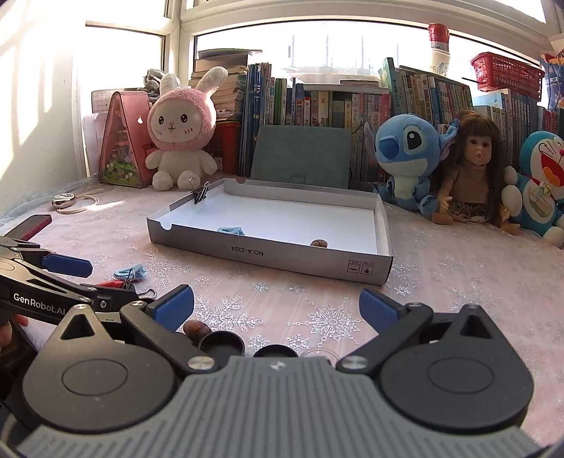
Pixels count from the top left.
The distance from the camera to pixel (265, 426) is 3.8 cm.
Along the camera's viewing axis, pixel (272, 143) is 58.5 cm out.
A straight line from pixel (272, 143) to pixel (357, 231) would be 31.7 cm long.
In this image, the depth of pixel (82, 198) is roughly 50.2 cm.
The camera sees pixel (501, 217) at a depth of 39.0 cm.
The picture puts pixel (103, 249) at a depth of 30.4 cm.
